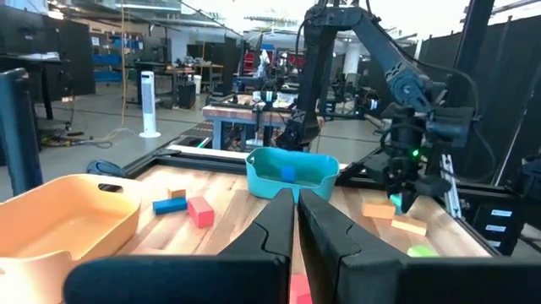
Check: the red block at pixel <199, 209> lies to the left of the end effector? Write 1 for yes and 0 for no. 1
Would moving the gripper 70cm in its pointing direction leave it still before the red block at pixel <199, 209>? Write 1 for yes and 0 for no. 0
